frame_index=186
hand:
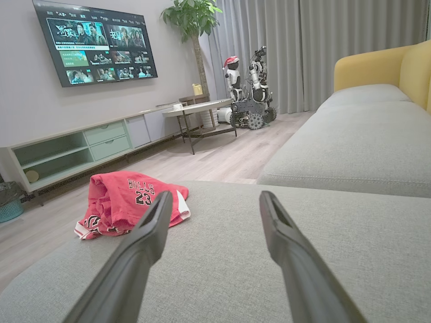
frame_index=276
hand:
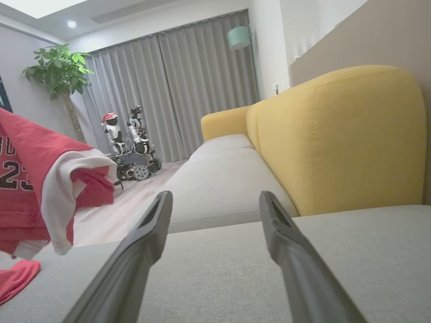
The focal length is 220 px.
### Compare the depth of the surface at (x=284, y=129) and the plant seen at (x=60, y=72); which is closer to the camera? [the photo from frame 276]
the surface at (x=284, y=129)

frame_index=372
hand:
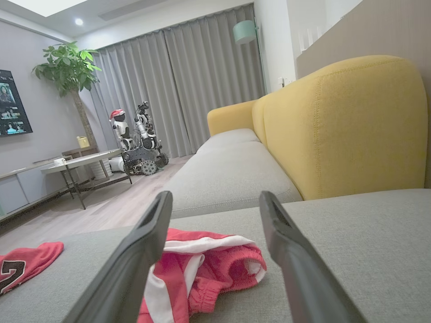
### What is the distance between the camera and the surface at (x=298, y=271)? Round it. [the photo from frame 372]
approximately 6 cm

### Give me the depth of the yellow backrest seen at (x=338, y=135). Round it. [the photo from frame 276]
approximately 54 cm

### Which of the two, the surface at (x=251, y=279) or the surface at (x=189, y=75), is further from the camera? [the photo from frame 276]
the surface at (x=189, y=75)

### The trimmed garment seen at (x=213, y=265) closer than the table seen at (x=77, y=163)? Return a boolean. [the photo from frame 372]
true

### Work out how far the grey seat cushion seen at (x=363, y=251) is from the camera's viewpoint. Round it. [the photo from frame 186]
approximately 26 cm

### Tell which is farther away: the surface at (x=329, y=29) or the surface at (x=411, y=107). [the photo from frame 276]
the surface at (x=329, y=29)

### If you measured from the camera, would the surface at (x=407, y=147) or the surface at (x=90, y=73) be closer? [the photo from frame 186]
the surface at (x=407, y=147)

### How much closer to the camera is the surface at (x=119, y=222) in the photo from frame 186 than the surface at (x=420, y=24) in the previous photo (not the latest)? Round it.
17 cm

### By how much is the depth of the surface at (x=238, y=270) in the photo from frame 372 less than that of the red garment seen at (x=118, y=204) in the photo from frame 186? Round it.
8 cm

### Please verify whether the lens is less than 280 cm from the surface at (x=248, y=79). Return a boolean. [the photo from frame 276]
false

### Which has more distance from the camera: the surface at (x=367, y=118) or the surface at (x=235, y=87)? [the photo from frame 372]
the surface at (x=235, y=87)

